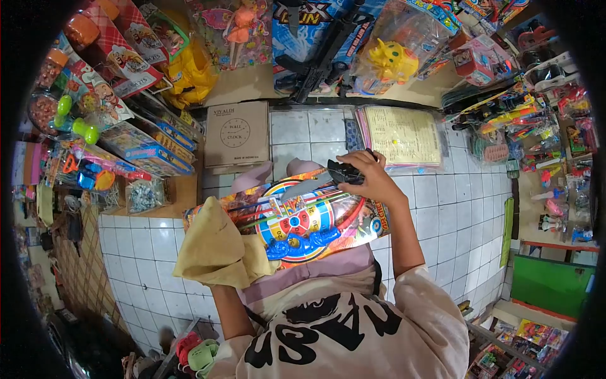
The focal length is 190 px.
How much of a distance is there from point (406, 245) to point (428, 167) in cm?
90.3

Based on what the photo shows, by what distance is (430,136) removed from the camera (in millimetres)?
978

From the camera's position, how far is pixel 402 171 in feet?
3.291

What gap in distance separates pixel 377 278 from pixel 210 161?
0.835 metres

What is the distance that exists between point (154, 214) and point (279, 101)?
33.91 inches

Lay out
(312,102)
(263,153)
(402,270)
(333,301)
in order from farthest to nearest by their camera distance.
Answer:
1. (312,102)
2. (263,153)
3. (402,270)
4. (333,301)

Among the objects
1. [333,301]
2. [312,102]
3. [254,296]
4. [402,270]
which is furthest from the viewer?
[312,102]

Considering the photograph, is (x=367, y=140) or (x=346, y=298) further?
(x=367, y=140)

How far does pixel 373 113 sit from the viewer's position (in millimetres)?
970

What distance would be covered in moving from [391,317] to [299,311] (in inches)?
6.28

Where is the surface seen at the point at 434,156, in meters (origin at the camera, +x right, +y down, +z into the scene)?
(0.777, -0.241, 0.993)

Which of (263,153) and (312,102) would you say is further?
(312,102)

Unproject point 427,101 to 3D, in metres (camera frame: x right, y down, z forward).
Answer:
(0.688, -0.545, 0.867)

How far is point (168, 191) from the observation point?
2.368 ft

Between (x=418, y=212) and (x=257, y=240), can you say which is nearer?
(x=257, y=240)

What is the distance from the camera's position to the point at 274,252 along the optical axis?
373 millimetres

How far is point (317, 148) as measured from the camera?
0.985m

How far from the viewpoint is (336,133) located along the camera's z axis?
989 mm

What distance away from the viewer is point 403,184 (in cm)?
101.1

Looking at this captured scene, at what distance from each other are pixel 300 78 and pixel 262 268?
57.9 centimetres

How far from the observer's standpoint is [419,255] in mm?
340

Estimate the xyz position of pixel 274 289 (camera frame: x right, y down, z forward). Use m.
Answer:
(-0.076, 0.209, 0.391)

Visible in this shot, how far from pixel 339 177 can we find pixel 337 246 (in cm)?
14.6
